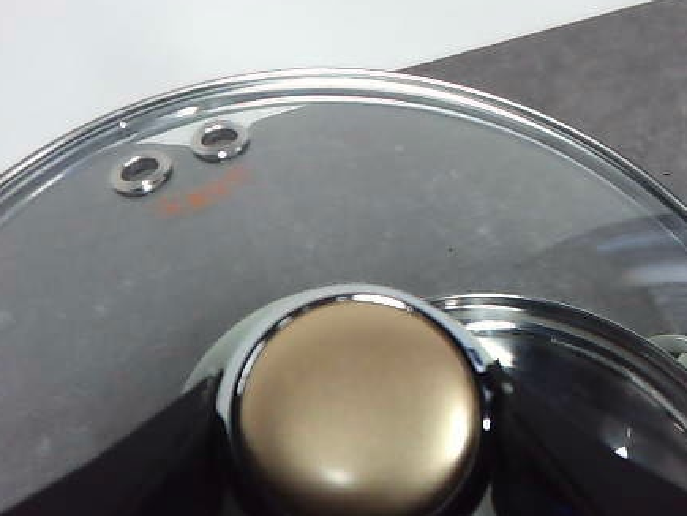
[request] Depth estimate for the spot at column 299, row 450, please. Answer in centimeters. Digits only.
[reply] 10
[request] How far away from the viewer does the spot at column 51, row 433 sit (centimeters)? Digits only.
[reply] 18
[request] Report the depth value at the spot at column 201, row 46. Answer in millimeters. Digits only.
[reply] 740
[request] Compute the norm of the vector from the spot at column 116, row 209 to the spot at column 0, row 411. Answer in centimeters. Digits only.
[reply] 6
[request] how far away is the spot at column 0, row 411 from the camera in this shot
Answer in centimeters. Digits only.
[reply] 18
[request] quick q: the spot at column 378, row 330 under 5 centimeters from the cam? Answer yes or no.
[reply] No
